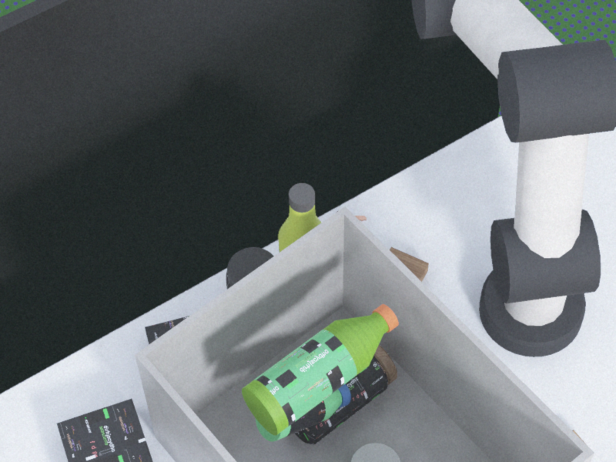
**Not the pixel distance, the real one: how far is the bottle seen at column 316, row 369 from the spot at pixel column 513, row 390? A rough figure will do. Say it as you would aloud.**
twenty-one centimetres

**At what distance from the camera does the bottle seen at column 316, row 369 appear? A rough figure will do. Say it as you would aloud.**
one hundred fifty-five centimetres

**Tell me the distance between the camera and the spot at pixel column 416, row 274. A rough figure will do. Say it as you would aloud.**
one hundred eighty-three centimetres

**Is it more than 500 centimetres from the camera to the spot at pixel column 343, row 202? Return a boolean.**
false

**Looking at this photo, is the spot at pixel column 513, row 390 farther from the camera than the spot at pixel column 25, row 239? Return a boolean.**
false

